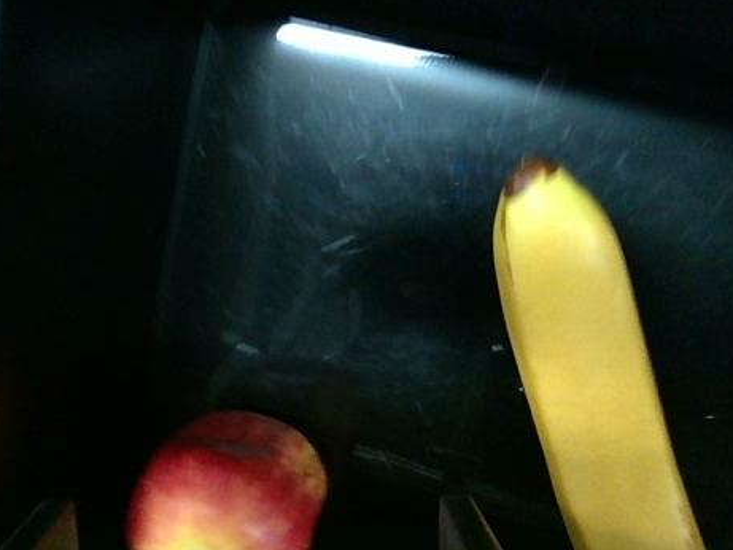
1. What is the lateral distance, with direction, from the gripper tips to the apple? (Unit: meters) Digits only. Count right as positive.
-0.014
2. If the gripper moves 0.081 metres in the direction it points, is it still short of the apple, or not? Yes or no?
no
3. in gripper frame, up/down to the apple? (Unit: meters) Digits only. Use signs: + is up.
-0.020
